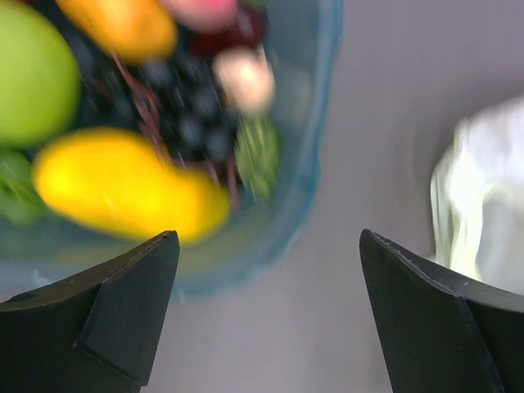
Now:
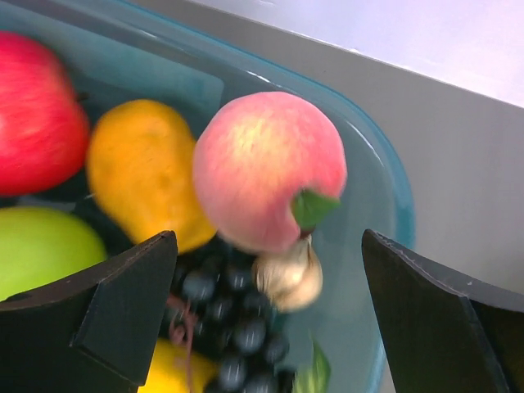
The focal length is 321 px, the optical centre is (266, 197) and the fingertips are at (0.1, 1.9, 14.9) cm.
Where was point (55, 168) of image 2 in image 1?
out of view
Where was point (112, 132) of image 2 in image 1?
out of view
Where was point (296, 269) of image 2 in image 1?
[251, 69]
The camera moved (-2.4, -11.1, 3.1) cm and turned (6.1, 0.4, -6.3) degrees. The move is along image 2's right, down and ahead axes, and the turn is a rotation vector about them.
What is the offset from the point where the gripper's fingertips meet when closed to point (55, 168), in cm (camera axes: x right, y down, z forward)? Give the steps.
Match in image 1: out of view, so can't triangulate
Estimated depth ~ 15.7 cm
Right of the camera ~ -10.5 cm
Down from the camera ~ -1.4 cm
Offset = (right, down, depth) - fingertips = (-10.5, -1.4, 15.7) - (0.1, 1.9, 14.9) = (-10.6, -3.3, 0.8) cm
Would closing now pinch that exact spot? no
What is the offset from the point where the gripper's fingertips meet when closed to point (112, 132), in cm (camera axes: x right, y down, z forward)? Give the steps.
Match in image 1: out of view, so can't triangulate
Estimated depth ~ 16.2 cm
Right of the camera = (x - centre x) * depth / focal length = (112 - 266) * 16.2 / 321 = -7.8 cm
Down from the camera = (y - centre y) * depth / focal length = (132 - 197) * 16.2 / 321 = -3.3 cm
Offset = (right, down, depth) - fingertips = (-7.8, -3.3, 16.2) - (0.1, 1.9, 14.9) = (-7.9, -5.2, 1.3) cm
Would closing now pinch that exact spot? no
